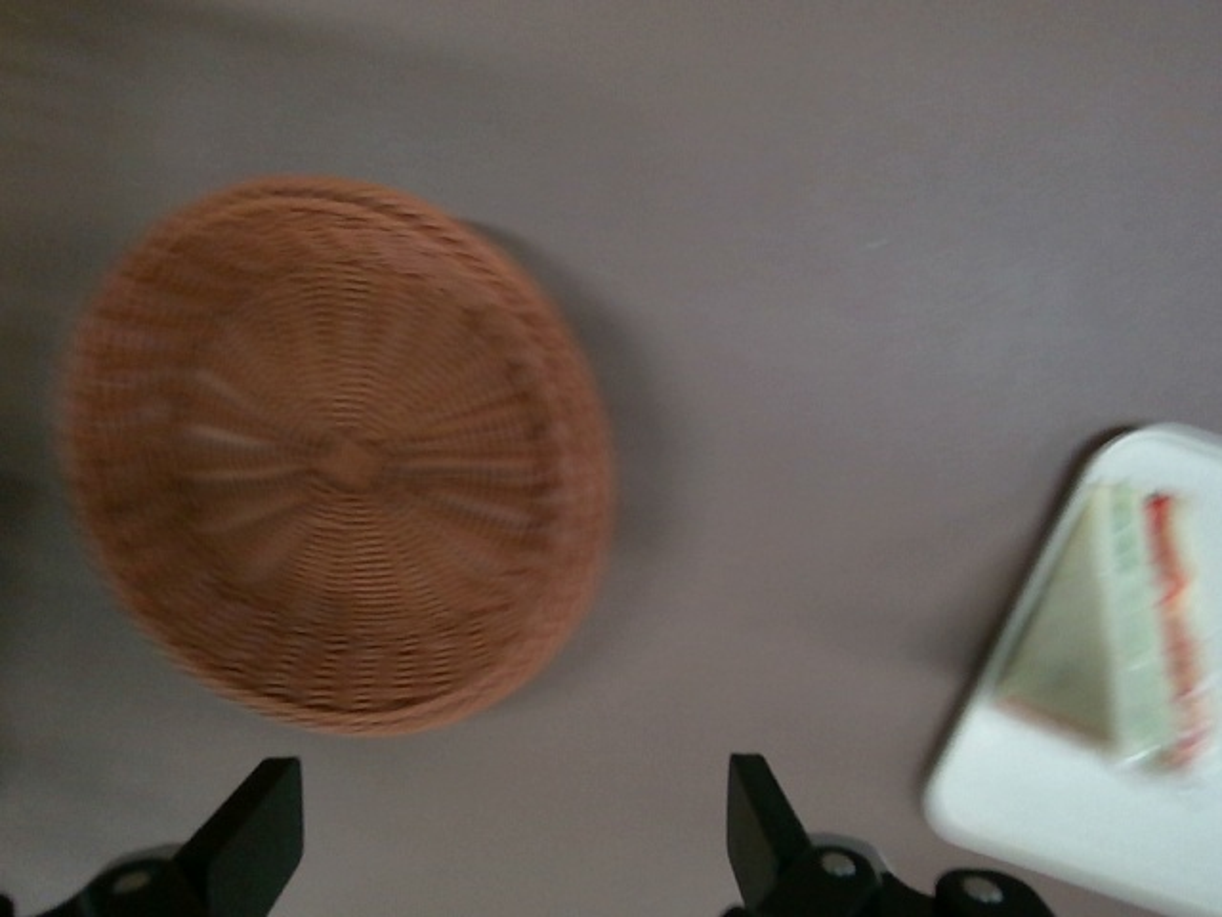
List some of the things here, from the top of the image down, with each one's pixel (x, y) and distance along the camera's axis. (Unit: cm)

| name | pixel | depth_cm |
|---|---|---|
| brown wicker basket | [329, 446] | 42.3 |
| wrapped sandwich | [1112, 654] | 37.9 |
| white tray | [1003, 786] | 43.3 |

